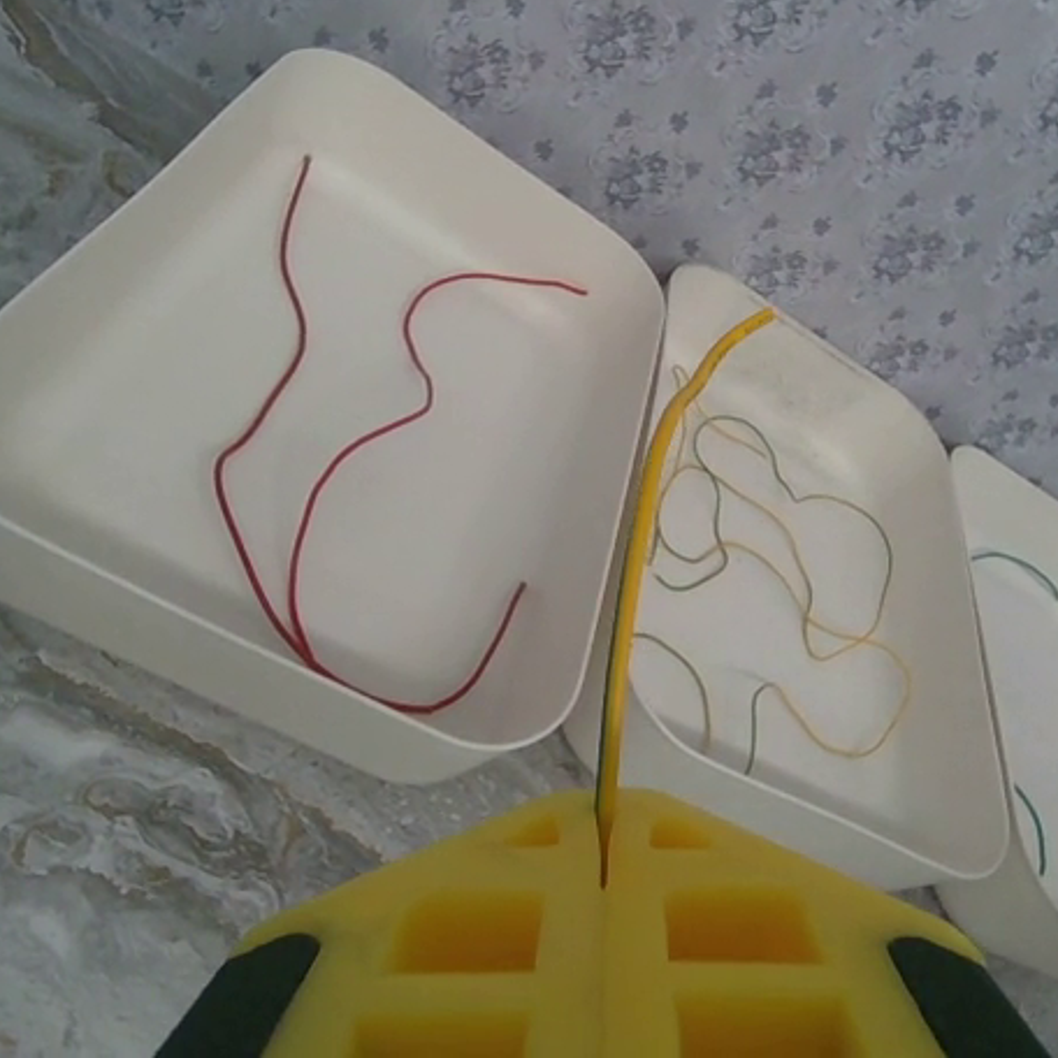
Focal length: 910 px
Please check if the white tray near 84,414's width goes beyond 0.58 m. no
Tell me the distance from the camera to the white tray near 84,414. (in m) 0.394 m
